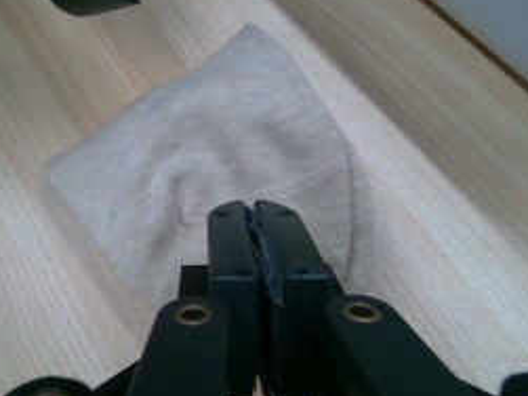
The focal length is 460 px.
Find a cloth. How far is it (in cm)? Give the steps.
Location: (230, 137)
Opposite edges: (121, 279), (339, 131)
Size in the image = √((339 − 121)² + (279 − 131)²) = 263 px
Physical size ≈ 7.7 cm
Distance from the camera = focal length × physical size ÷ size in the image = 460 × 7.7 ÷ 263 = 13.5 cm
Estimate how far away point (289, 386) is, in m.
0.068
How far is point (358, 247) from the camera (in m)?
0.146
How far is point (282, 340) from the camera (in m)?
0.066
